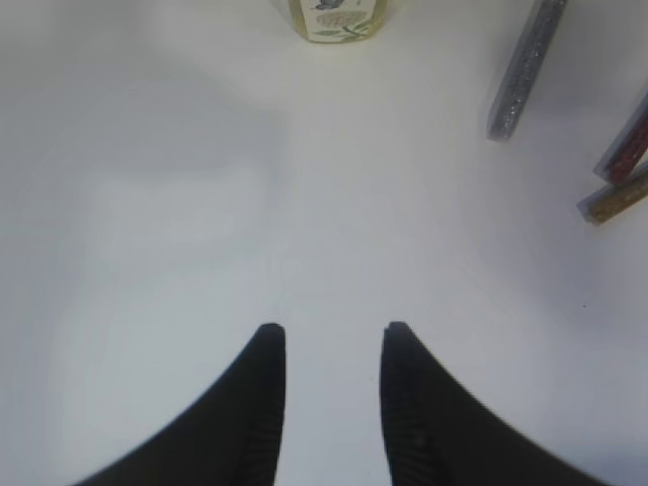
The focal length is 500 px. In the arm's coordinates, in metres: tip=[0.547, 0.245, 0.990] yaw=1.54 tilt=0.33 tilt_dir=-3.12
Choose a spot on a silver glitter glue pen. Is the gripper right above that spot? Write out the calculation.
Silver glitter glue pen: pixel (500, 111)
Going straight down, the gripper lands at: (335, 265)
Gap right in the image ~ 0.107 m
Gap up in the image ~ 0.103 m
Image right, in the arm's axes = (cos(yaw), sin(yaw)) = (cos(1.54), sin(1.54)) = (0.031, 1.000)
Image up, in the arm's axes = (-sin(yaw), cos(yaw)) = (-1.000, 0.031)
Move = gap right * image right + gap up * image up = 0.107 * (0.031, 1.000) + 0.103 * (-1.000, 0.031) = (-0.100, 0.110) m
New position = tip + move = (0.547, 0.245) + (-0.100, 0.110) = (0.447, 0.355) m
Distance to move = sqrt((-0.100)**2 + 0.110**2) = 0.149 m
Lined up (within 0.02 m)? 0.149 >= 0.02, so no
